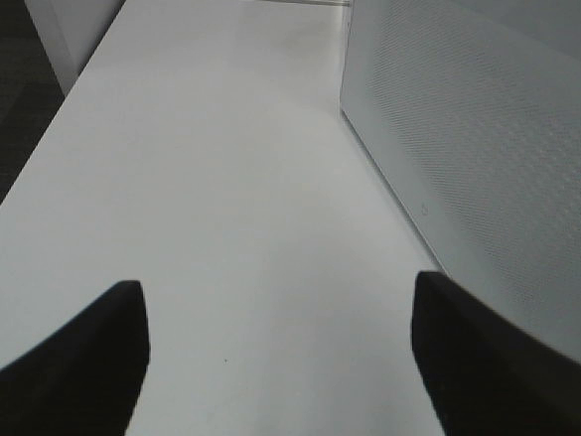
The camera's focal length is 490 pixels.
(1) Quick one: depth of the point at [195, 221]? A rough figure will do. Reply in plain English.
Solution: The distance from the camera to the point at [195, 221] is 45 cm.
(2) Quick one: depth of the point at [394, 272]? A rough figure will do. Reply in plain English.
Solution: The distance from the camera to the point at [394, 272] is 42 cm.
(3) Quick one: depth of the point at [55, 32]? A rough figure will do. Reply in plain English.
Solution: The distance from the camera to the point at [55, 32] is 54 cm.
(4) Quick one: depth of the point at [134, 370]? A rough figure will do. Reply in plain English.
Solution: The distance from the camera to the point at [134, 370] is 11 cm.
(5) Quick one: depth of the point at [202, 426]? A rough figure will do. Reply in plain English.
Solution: The distance from the camera to the point at [202, 426] is 34 cm.
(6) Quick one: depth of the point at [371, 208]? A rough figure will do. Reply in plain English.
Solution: The distance from the camera to the point at [371, 208] is 46 cm.
